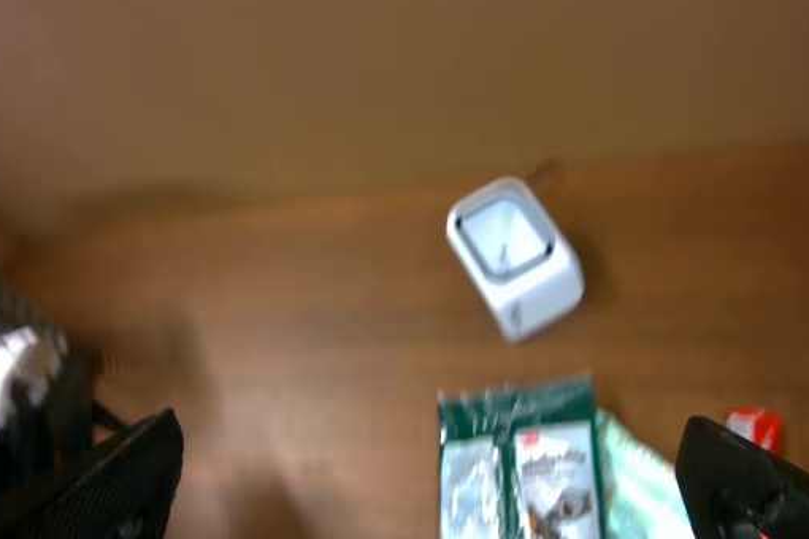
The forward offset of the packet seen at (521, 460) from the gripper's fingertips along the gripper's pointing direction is 22.7 cm.
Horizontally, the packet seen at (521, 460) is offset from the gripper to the right.
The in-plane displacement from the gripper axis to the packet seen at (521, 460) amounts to 7.0 cm right and 24.5 cm down.
